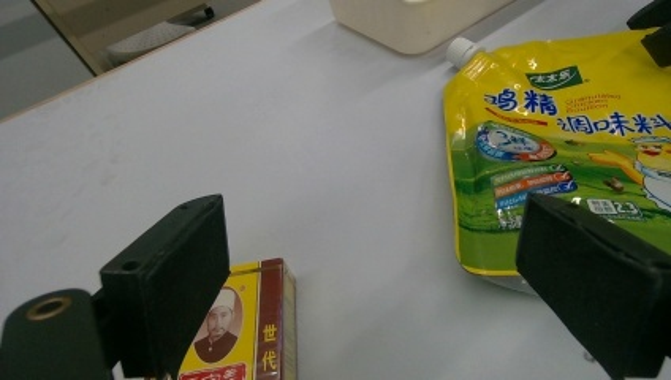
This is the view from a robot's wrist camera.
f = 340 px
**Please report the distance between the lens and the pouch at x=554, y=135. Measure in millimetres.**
around 197 millimetres

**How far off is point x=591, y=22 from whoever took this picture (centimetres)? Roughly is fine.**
around 28 centimetres

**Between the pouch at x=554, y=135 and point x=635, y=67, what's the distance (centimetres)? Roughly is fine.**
around 9 centimetres

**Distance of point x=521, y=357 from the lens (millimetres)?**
around 143 millimetres

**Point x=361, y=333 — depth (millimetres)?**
around 160 millimetres

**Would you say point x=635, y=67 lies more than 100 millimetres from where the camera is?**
yes

